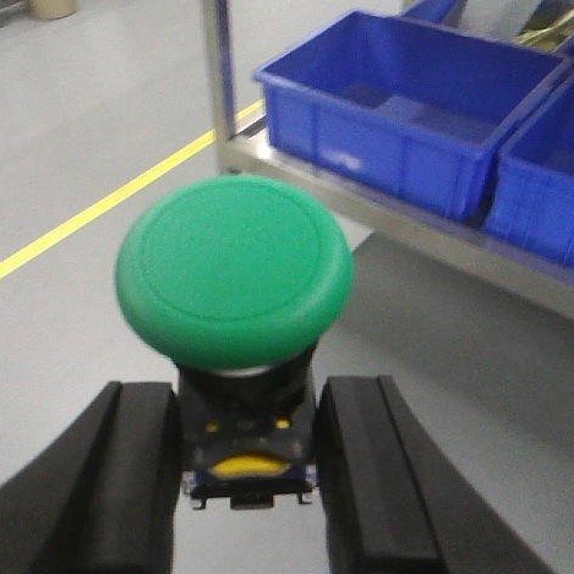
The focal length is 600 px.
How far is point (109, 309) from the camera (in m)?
1.472
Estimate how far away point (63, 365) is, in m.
1.349
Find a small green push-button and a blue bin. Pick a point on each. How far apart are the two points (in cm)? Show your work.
Small green push-button: pixel (234, 269), depth ≈ 9.6 cm
Blue bin: pixel (400, 104), depth ≈ 131.4 cm
Gap in the image plane ≈ 48.8 cm
Depth gap = 131.4 − 9.6 = 121.8 cm
Total distance = √(gap in the image plane² + depth gap²) = √(48.8² + 121.8²) = 131.2 cm
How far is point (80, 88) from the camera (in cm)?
235.6
